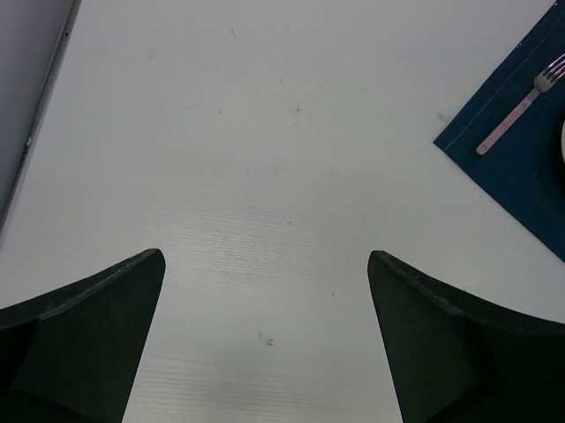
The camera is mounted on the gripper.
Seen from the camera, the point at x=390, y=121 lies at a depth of 436 millimetres.
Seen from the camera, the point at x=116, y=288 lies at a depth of 107 millimetres.
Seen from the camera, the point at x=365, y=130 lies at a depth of 428 millimetres.
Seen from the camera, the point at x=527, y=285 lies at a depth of 405 millimetres.
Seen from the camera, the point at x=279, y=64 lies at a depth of 436 millimetres.
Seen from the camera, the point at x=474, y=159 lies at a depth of 434 millimetres.
